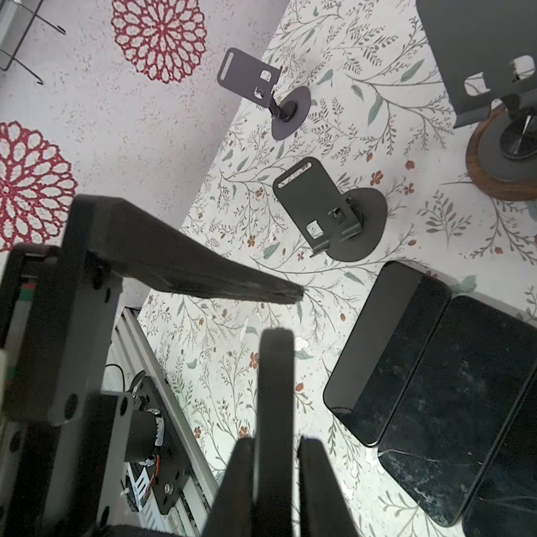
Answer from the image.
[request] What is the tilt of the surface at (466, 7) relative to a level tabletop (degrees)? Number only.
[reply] 68
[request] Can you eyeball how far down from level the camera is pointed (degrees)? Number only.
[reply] 39
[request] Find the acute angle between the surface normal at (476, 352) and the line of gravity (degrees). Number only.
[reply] 3
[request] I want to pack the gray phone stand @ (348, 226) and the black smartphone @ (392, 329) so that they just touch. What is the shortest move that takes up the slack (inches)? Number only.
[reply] 1.4
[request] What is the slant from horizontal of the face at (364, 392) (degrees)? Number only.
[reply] 4
